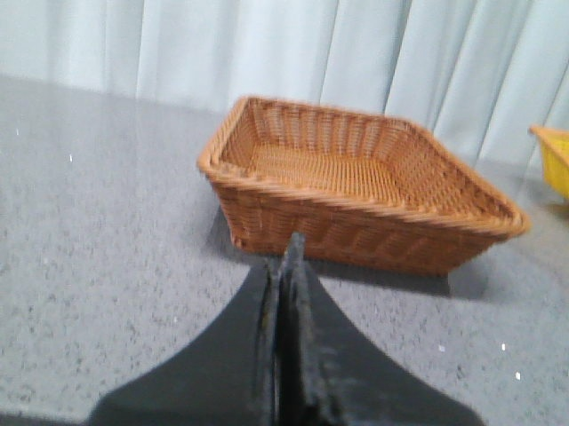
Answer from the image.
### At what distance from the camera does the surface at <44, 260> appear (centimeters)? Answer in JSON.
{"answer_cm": 27.7}

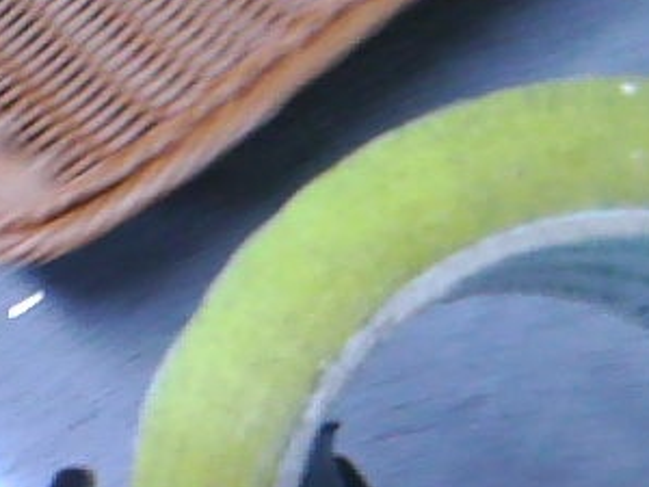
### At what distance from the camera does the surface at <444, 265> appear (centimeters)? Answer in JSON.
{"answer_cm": 11.7}

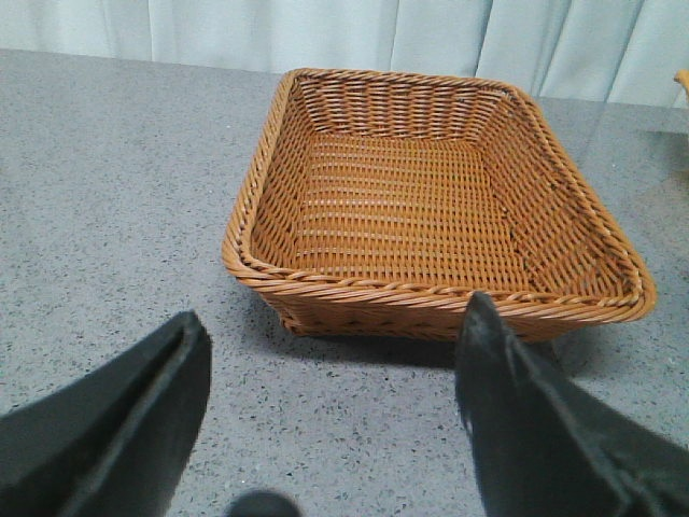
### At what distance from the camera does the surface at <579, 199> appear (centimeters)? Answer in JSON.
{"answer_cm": 36.8}

